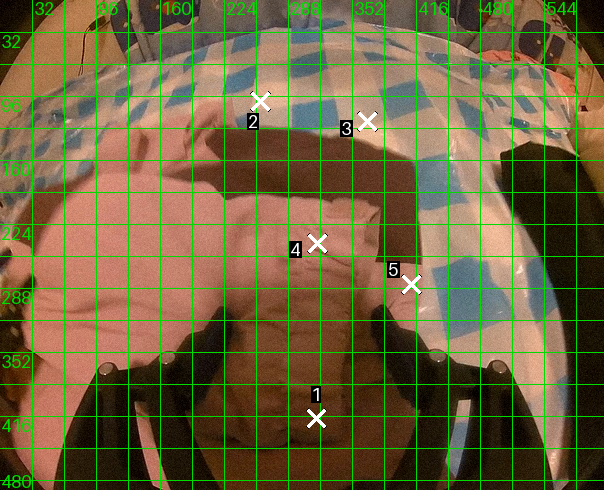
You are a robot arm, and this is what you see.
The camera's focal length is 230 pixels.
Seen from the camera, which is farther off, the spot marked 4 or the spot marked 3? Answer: The spot marked 3.
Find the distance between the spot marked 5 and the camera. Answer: Around 0.119 meters.
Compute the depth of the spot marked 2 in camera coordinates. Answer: Around 0.257 meters.
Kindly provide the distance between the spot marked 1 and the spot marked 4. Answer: Around 0.074 meters.
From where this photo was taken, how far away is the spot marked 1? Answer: Around 0.077 meters.
